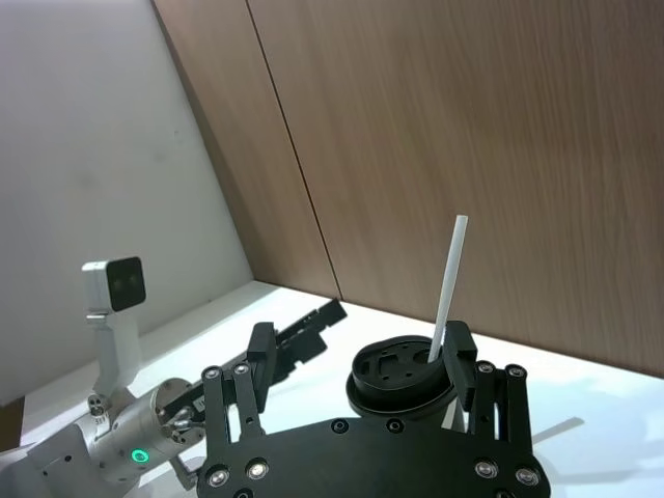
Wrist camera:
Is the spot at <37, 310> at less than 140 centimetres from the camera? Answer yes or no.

yes

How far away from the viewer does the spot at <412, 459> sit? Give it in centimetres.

The range from the camera to the spot at <412, 459> is 10.7 centimetres.

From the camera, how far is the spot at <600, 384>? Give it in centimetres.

The depth of the spot at <600, 384> is 36.8 centimetres.

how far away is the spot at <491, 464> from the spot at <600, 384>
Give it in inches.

From the spot at <600, 384> to the spot at <491, 464> it is 13.2 inches.

